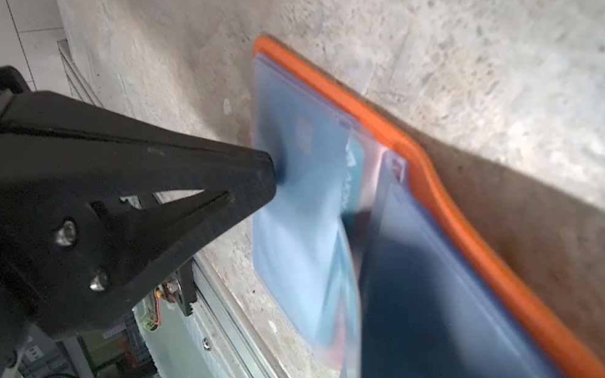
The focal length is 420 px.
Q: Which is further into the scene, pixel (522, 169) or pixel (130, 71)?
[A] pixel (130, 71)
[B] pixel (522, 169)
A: [A] pixel (130, 71)
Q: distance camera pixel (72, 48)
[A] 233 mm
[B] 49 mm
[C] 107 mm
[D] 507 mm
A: [D] 507 mm
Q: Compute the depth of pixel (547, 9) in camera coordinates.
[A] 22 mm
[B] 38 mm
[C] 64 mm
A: [C] 64 mm
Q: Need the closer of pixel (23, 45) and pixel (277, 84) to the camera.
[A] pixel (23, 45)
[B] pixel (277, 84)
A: [B] pixel (277, 84)
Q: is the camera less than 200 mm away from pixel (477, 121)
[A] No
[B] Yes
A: [B] Yes
